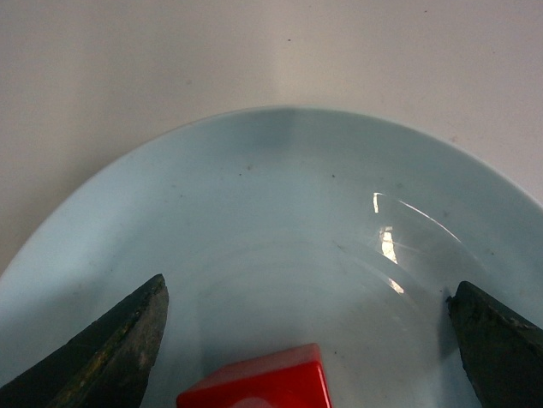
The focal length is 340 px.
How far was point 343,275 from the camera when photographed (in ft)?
0.36

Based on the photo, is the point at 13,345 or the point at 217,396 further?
the point at 13,345

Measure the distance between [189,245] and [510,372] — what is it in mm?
96

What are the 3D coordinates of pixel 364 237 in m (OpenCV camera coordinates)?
(0.031, 0.011, 0.112)

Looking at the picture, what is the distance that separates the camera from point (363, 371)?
3.93 inches

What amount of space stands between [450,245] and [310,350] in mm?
55

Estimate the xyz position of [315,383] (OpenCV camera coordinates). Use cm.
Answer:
(1.0, 4.0, 7.5)

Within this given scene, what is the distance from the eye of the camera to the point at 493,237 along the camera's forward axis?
4.08 inches

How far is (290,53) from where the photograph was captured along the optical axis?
15.2 centimetres

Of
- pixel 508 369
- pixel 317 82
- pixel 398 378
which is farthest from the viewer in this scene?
pixel 317 82

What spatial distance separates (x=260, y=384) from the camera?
77 millimetres

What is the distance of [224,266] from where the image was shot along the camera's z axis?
0.376 ft

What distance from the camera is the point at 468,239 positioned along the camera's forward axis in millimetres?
105

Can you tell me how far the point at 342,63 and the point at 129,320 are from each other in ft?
0.42

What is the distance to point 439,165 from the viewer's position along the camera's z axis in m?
0.11

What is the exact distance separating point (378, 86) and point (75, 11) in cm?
15.4

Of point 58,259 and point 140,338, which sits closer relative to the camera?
point 140,338

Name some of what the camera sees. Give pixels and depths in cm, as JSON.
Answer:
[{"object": "red plastic block", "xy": [256, 382], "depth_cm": 7.8}, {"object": "light blue round plate", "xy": [281, 187], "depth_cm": 12.0}]
